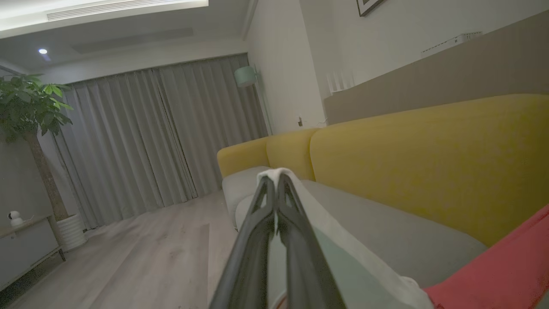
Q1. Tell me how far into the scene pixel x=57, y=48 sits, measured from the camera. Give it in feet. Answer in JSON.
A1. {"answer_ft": 8.0}

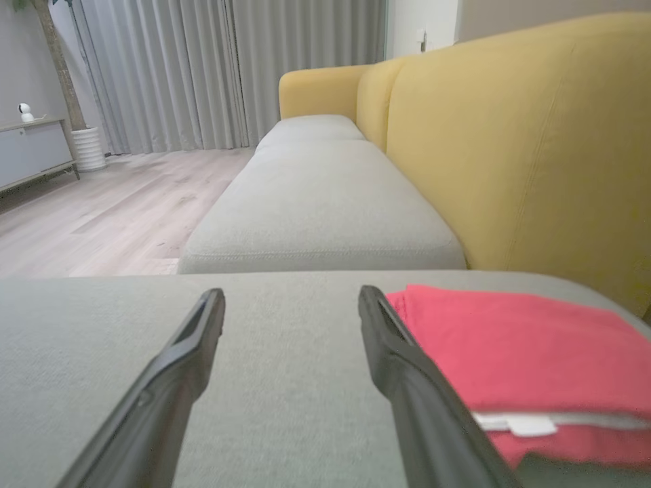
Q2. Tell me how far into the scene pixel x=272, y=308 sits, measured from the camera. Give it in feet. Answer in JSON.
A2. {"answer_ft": 1.2}

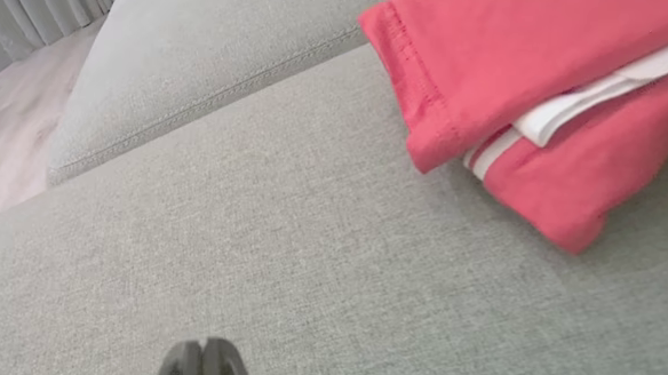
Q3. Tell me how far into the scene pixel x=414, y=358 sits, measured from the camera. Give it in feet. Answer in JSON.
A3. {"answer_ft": 0.6}

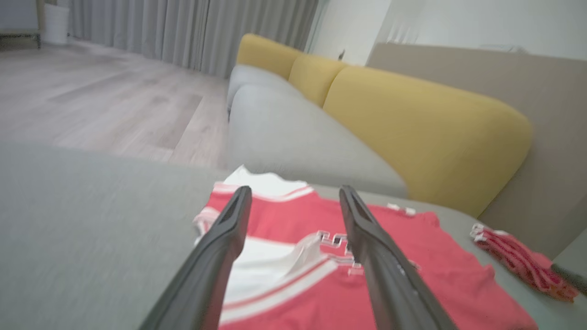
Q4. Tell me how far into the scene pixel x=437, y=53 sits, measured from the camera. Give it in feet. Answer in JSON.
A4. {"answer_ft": 3.9}

